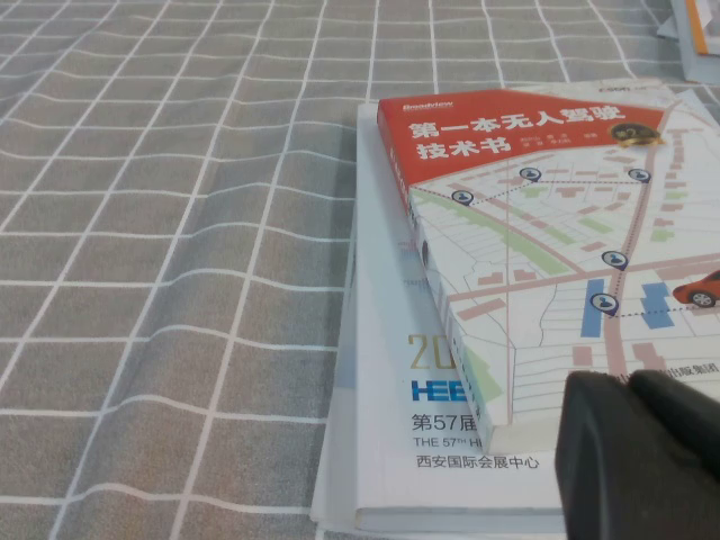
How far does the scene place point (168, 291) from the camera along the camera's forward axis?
1.093 feet

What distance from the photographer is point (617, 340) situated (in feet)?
0.838

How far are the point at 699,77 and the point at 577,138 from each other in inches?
7.72

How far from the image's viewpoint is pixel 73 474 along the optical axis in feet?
0.846

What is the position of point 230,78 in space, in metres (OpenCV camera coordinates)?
(-0.092, -0.152, 0.514)

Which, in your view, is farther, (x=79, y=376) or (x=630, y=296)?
(x=79, y=376)

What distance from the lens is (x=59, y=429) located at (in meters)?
0.274

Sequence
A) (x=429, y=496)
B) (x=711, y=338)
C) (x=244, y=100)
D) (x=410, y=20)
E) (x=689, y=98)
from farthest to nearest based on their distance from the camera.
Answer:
1. (x=410, y=20)
2. (x=244, y=100)
3. (x=689, y=98)
4. (x=711, y=338)
5. (x=429, y=496)

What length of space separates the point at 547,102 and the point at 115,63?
341mm

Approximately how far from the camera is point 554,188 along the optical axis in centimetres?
33.1

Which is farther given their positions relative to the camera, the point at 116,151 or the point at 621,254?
the point at 116,151

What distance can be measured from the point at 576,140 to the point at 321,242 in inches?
5.73

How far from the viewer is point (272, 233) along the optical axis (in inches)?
14.22

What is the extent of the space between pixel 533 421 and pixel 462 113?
8.48 inches

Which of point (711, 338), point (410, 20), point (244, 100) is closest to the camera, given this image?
point (711, 338)

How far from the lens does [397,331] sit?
11.21 inches

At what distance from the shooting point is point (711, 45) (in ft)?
1.605

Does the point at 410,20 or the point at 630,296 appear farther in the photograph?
the point at 410,20

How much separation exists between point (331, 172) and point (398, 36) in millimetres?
217

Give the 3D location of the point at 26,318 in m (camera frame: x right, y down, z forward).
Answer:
(-0.154, 0.018, 0.324)

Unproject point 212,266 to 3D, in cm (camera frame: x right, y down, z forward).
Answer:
(-7.0, -0.7, 33.9)

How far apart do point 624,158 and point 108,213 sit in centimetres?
28.0

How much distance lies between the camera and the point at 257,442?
0.263 meters
